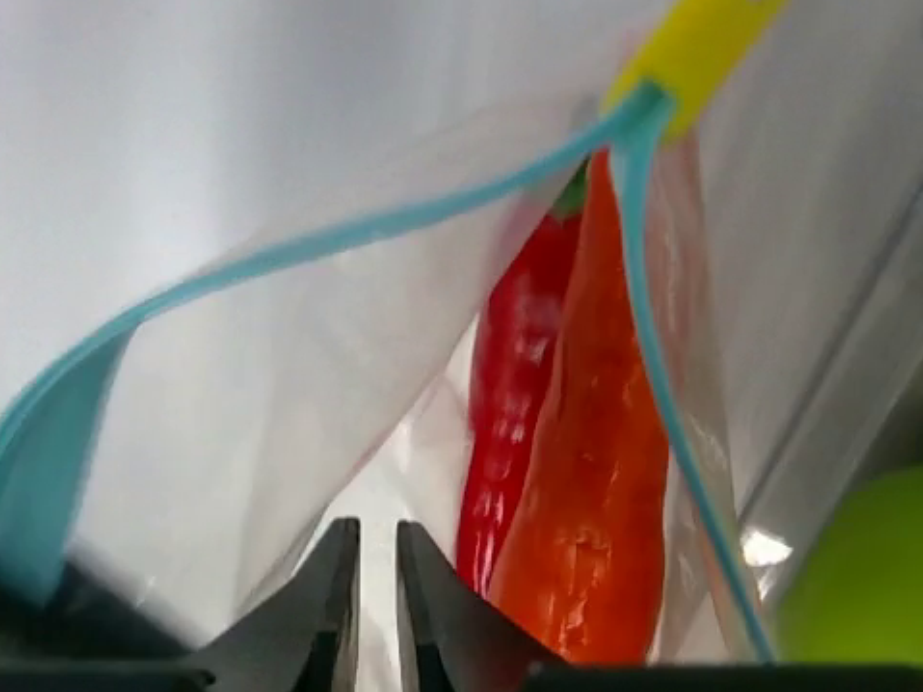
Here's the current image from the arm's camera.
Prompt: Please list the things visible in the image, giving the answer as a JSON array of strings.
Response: ["dark gripper fingers", "clear plastic bag", "teal zip seal", "yellow slider", "dark red pepper", "orange-red pepper", "rounded green object"]

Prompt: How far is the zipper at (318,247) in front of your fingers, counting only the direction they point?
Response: 5.7in.

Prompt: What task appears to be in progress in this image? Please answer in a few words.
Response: Reaching toward peppers in a bag

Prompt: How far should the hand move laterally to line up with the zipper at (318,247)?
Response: 0.8in left.

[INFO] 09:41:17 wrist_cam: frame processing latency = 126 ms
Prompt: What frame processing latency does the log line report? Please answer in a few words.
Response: 126 ms

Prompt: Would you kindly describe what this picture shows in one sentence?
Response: The picture shows a dark two-fingered gripper in front of an open clear plastic bag with a teal seal and a yellow slider, holding red and orange-red peppers, with a rounded green object at the right.

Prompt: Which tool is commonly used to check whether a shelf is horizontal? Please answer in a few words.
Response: A spirit level

